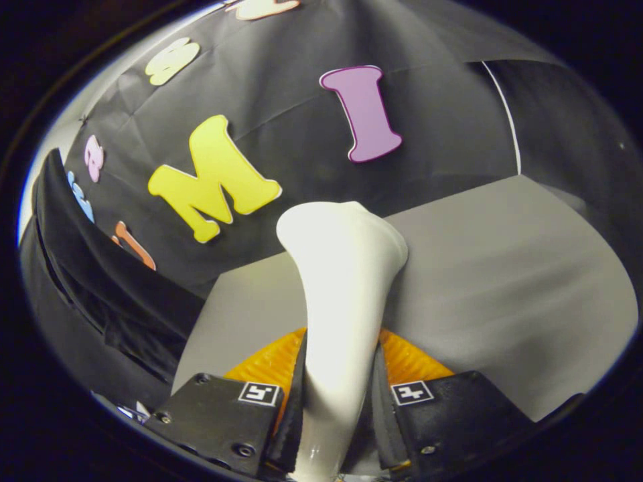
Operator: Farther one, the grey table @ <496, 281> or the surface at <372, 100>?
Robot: the surface at <372, 100>
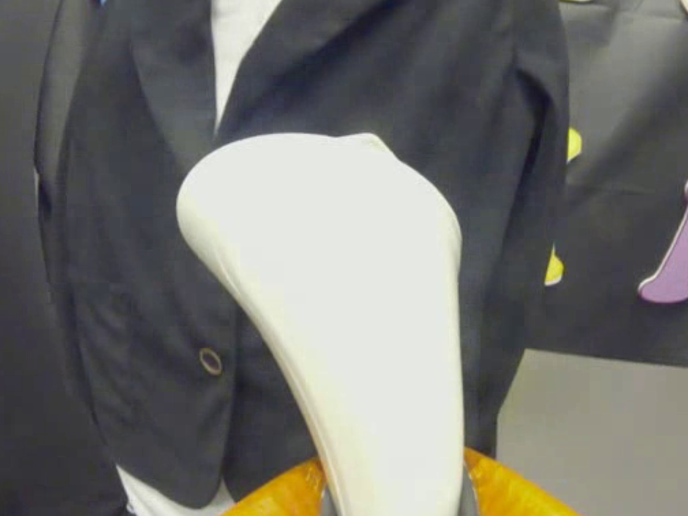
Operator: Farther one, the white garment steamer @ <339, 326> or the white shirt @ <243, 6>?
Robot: the white shirt
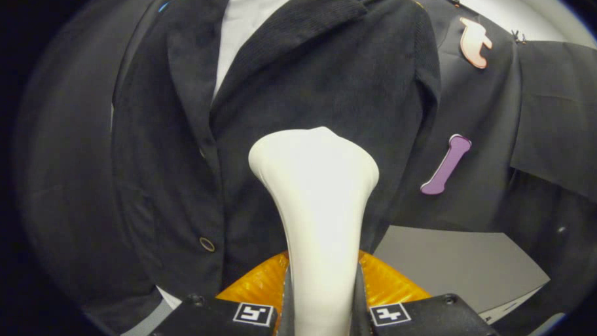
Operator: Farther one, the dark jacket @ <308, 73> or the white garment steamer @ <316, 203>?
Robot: the dark jacket
